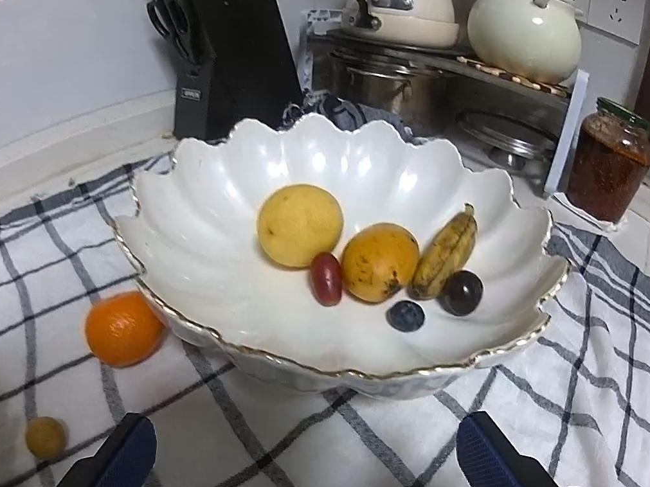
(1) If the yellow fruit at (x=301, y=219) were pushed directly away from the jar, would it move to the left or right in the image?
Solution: Left.
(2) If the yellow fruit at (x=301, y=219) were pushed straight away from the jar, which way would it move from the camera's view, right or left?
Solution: Left.
